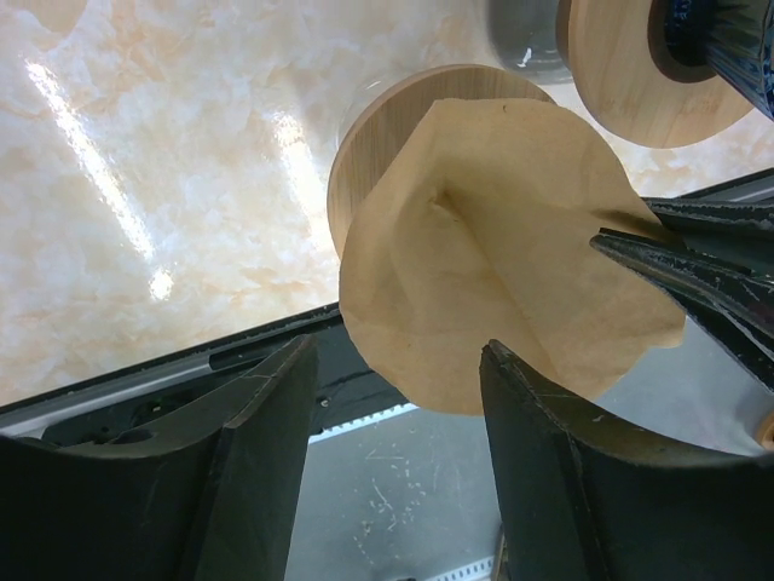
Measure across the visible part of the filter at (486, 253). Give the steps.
Actual span ≈ 10.2 cm
Opposite edges: (340, 274), (663, 229)
Apparent span = √((663 − 340)² + (274 − 229)²) = 326 px
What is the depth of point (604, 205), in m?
0.15
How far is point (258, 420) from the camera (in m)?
0.09
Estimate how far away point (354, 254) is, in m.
0.14
